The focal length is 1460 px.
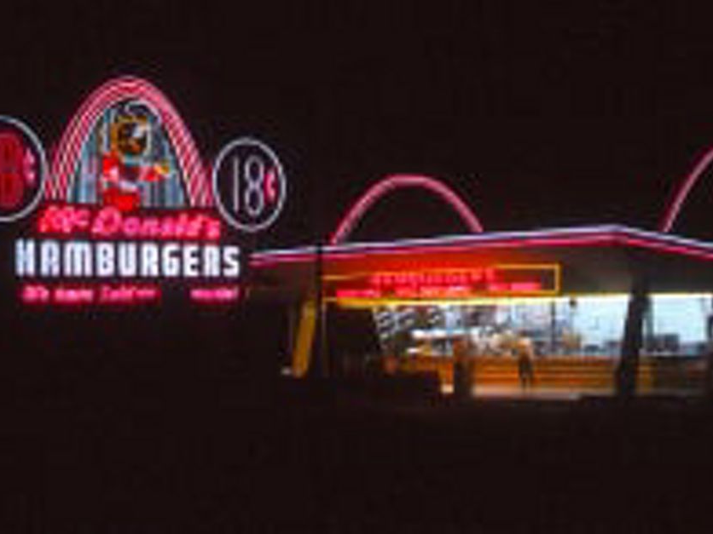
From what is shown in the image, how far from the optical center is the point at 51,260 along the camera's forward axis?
29.6 meters

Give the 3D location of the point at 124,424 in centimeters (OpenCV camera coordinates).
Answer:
(-419, 285, 2638)

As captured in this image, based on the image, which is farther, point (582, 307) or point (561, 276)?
point (582, 307)

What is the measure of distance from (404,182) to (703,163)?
22.9 feet

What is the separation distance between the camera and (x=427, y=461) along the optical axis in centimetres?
1895

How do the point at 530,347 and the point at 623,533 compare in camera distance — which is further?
the point at 530,347

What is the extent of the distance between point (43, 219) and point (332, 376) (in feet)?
25.1

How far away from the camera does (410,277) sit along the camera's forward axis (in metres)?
33.3

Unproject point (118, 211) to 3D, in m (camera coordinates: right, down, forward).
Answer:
(-5.03, -1.17, 30.97)

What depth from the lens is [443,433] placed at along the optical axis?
23910 mm

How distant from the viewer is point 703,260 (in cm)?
3243

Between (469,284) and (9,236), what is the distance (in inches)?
390

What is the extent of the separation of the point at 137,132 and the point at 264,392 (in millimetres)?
6498

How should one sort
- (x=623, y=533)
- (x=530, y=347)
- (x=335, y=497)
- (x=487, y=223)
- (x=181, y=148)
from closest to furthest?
(x=623, y=533)
(x=335, y=497)
(x=181, y=148)
(x=530, y=347)
(x=487, y=223)

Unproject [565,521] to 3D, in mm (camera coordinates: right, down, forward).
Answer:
(1800, 2201, 12594)

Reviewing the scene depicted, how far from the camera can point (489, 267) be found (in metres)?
31.8

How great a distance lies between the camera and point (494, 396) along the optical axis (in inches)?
1417

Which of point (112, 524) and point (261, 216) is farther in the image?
point (261, 216)

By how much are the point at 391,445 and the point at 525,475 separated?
4801 mm

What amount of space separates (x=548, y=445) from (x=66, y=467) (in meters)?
7.05

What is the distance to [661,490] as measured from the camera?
14.9 metres

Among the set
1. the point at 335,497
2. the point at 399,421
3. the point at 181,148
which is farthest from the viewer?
the point at 181,148

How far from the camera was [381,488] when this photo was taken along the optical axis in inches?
618
